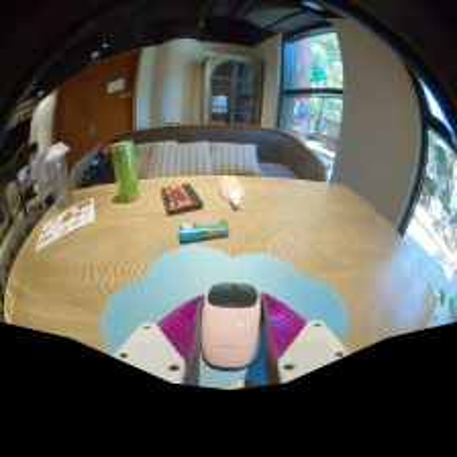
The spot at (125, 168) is 88 millimeters above the table.
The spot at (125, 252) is 0 millimeters above the table.
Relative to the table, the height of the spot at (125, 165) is 97 millimeters.
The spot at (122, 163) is 103 millimeters above the table.
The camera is 194 millimeters above the table.
